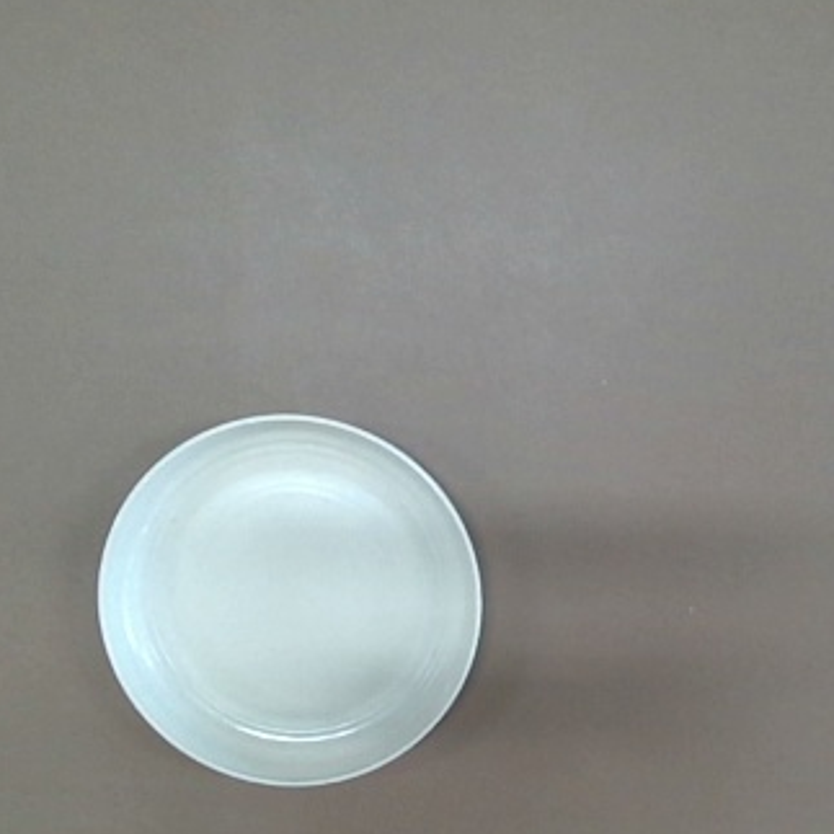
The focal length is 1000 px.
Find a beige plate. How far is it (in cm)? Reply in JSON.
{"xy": [290, 597], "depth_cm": 54.0}
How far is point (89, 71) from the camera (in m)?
0.494
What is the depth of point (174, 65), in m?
0.494
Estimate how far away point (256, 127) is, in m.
0.500
